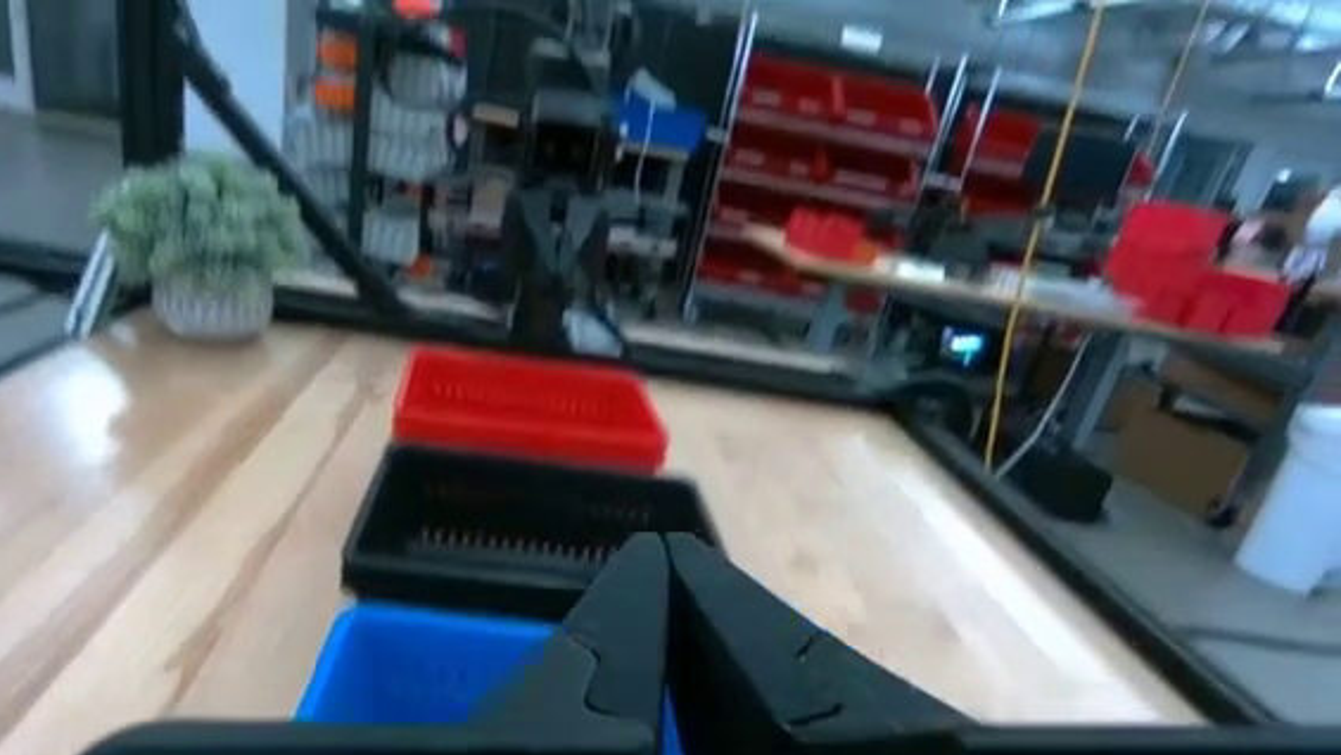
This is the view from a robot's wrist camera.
(1) Rotating the image by a full turn, which half holds the plant, right or left?
Solution: left
(2) If something struck the blue basket seen at (416, 663) on its right as seen in the photo, would the blue basket seen at (416, 663) move toward the middle or the edge of the frame?
Solution: the edge
